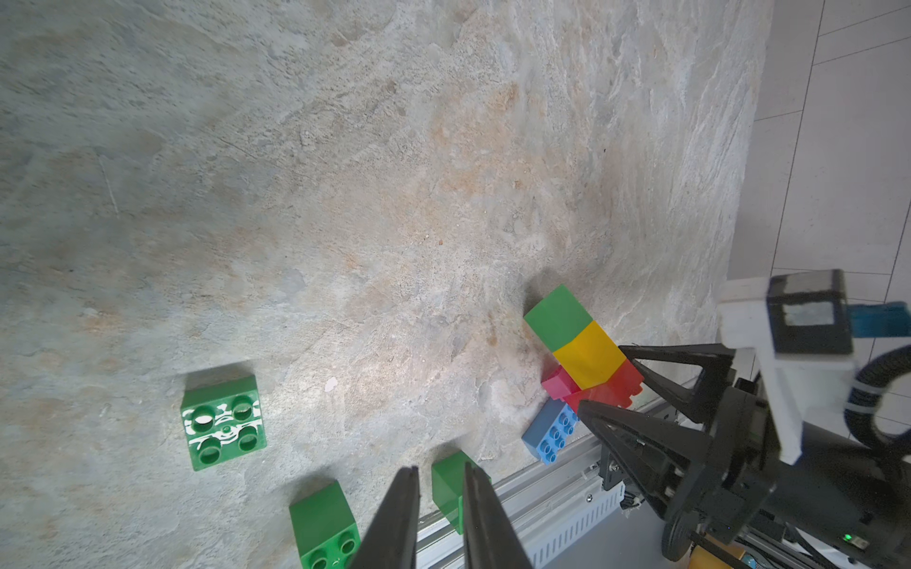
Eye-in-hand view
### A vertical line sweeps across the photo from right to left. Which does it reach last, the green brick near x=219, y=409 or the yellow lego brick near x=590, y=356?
the green brick

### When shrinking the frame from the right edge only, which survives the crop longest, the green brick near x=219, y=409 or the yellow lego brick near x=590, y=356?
the green brick

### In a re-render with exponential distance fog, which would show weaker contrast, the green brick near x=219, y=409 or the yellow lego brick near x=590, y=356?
the yellow lego brick

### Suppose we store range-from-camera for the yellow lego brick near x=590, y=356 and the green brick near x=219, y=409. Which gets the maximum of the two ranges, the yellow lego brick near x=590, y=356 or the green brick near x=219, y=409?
the yellow lego brick

